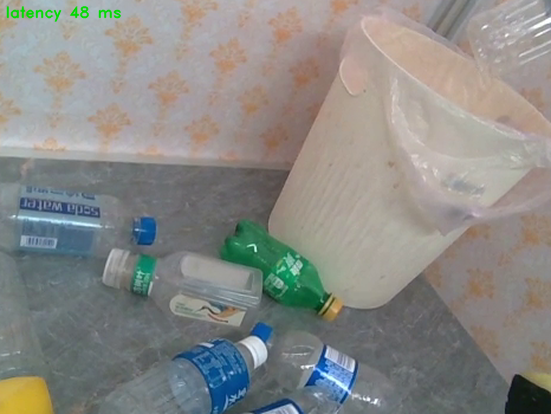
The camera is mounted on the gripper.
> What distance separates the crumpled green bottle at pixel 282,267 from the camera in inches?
21.4 inches.
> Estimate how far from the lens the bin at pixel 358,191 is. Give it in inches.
20.4 inches.
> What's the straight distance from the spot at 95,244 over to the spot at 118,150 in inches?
9.5 inches.
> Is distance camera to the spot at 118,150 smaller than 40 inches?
Yes.
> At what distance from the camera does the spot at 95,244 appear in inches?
19.0 inches.
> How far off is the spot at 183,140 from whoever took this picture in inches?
28.8 inches.
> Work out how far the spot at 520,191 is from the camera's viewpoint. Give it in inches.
19.8 inches.
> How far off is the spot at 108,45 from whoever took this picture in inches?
22.7 inches.
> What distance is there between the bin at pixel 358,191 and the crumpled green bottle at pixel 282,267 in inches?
4.9 inches.
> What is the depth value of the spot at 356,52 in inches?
20.0 inches.
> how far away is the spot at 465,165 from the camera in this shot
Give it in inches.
18.0 inches.
